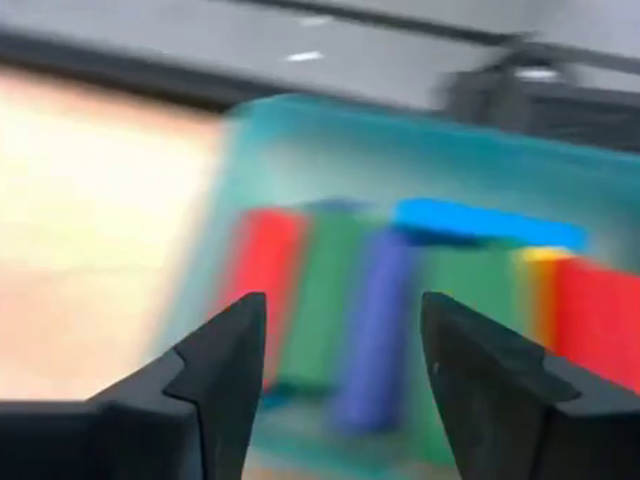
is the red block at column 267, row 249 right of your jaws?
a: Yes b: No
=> b
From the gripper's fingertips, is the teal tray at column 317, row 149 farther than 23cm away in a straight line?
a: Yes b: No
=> b
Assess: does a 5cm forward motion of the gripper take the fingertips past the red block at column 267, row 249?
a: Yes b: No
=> b
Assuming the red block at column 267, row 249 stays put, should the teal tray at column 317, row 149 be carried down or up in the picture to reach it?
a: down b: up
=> a
